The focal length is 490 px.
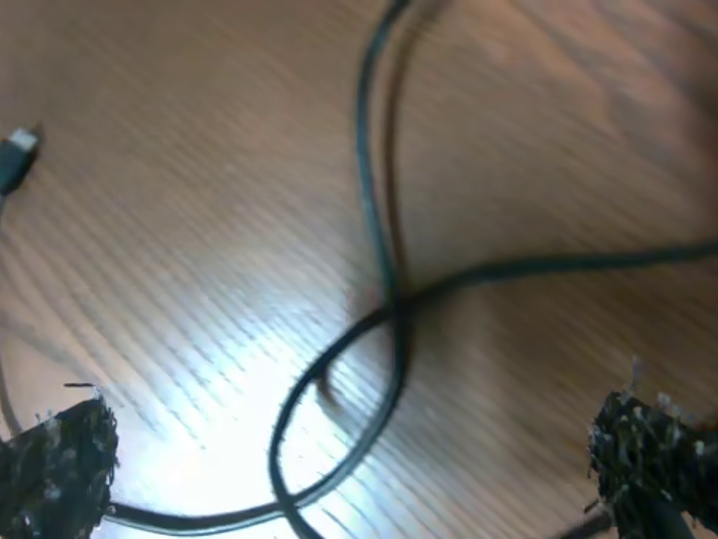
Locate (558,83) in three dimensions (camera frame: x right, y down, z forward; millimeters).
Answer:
(65, -60, 158)

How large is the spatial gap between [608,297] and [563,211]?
0.03 m

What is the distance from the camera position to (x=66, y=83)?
19.5 centimetres

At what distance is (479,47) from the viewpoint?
0.537 ft

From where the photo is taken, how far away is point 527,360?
0.16m

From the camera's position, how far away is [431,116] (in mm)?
166

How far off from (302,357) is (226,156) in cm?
8.0

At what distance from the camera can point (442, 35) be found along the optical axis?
166 millimetres

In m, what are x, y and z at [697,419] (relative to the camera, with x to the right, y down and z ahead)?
(0.101, 0.045, 0.147)

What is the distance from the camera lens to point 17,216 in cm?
19.8

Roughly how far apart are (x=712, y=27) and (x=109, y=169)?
8.43 inches

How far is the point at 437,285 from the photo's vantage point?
163 mm

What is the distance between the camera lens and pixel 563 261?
0.511ft

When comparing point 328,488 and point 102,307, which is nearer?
point 328,488

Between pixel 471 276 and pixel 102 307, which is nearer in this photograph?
pixel 471 276

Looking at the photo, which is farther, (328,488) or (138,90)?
(138,90)

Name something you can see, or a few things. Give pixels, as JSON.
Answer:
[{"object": "black cables", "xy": [391, 307]}]

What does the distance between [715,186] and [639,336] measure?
0.165 ft
